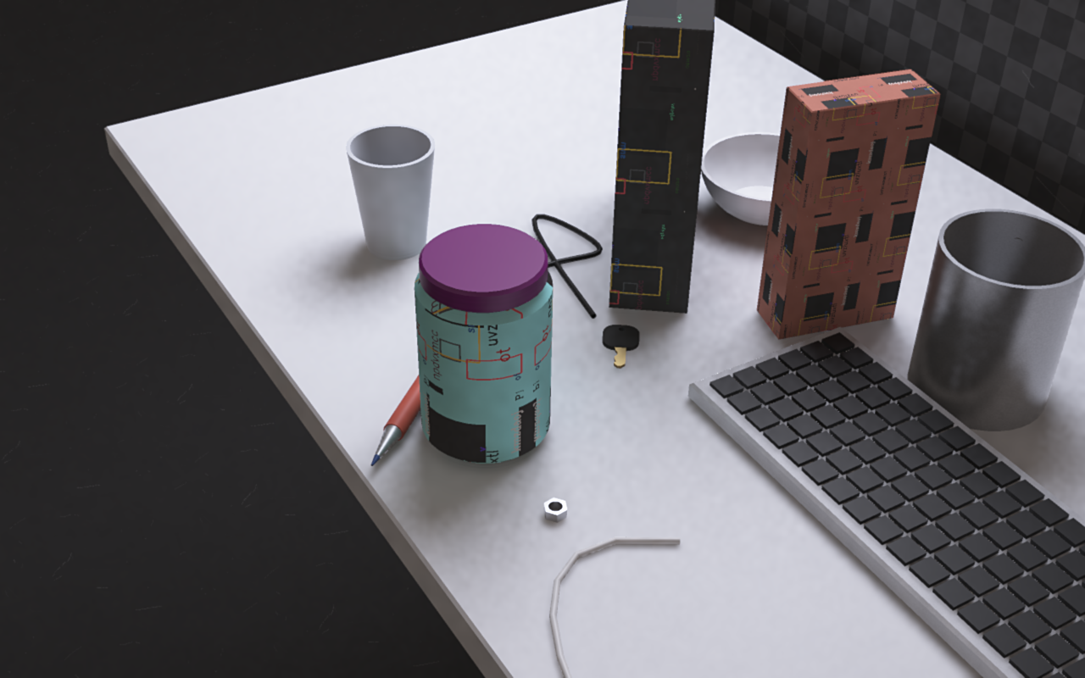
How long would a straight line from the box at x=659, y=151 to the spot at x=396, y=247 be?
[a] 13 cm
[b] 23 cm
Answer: [b] 23 cm
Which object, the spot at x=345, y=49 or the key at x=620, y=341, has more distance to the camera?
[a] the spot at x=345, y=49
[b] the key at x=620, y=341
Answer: [a] the spot at x=345, y=49
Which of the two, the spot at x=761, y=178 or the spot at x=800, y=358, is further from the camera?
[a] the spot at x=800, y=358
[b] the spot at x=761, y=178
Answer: [b] the spot at x=761, y=178
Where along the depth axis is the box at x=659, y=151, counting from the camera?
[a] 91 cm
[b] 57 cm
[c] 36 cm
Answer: [a] 91 cm
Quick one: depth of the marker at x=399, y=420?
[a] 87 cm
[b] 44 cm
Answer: [a] 87 cm
